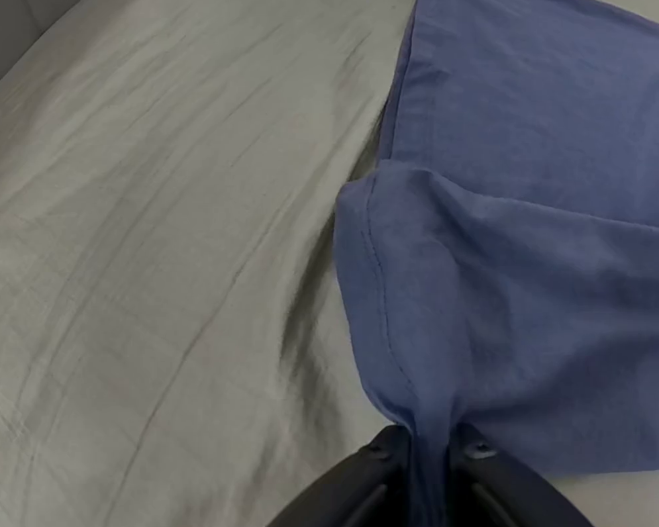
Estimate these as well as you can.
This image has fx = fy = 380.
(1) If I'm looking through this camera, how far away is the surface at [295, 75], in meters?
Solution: 0.212
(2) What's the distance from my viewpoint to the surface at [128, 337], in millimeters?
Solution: 152
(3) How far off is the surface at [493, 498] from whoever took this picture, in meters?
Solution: 0.062
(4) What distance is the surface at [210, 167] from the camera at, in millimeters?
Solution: 187
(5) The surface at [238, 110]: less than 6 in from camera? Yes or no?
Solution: no
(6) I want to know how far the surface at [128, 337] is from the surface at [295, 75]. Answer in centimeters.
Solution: 16.8
